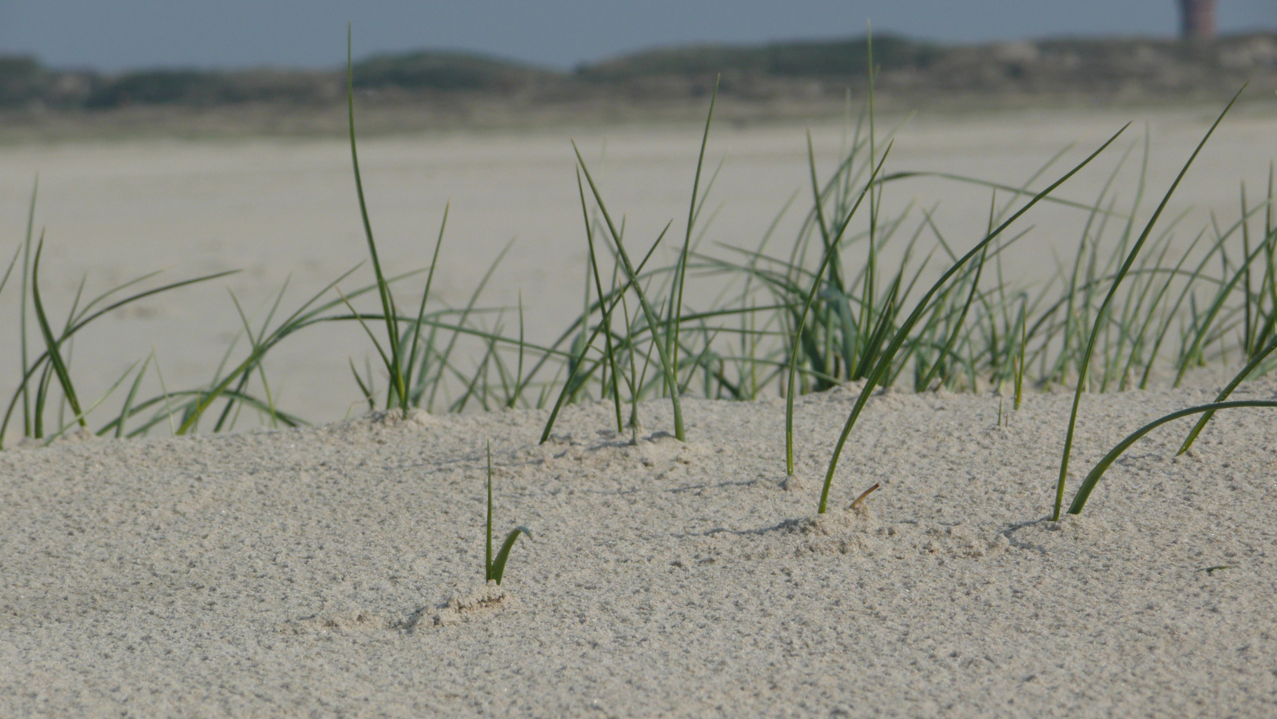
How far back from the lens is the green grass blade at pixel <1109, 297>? 111 centimeters.
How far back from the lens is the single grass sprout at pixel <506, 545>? 100 centimeters.
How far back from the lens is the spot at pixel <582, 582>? 106 centimeters.
